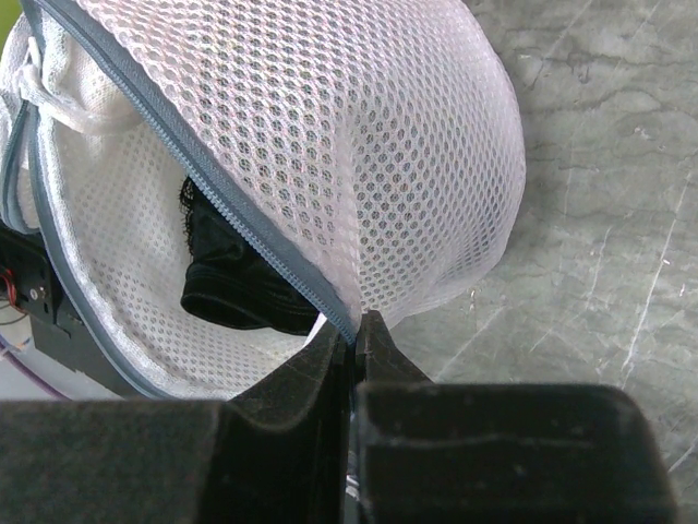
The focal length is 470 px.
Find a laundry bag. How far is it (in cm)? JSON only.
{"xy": [283, 135], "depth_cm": 11.0}
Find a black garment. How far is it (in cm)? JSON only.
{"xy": [238, 295], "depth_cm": 22.7}
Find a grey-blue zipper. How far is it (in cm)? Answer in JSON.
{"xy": [254, 226], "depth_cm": 10.1}
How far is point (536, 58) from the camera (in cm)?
19.8
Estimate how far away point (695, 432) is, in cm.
20.7
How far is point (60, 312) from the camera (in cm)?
42.1
